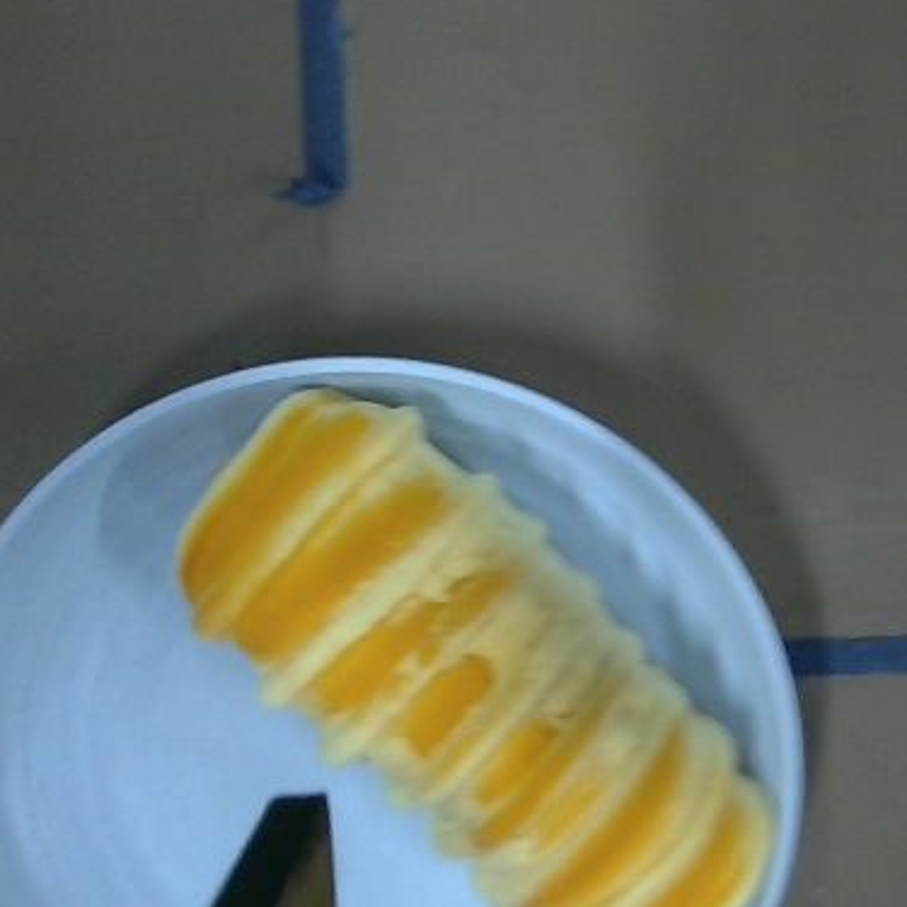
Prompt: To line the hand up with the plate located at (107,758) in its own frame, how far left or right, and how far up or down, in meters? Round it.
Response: Move 0.13 m to the left and 0.04 m down.

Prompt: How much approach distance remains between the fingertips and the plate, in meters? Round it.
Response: About 0.11 m along the axis.

